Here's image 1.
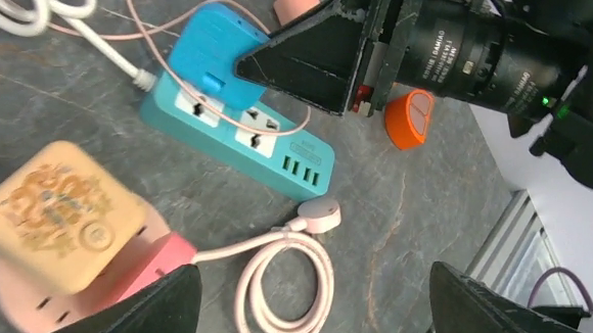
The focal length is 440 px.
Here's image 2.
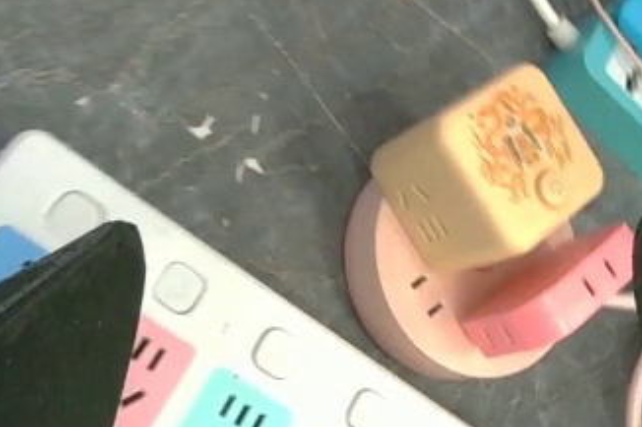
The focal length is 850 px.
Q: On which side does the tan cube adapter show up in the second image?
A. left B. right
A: B.
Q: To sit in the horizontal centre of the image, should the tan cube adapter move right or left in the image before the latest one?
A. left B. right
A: B.
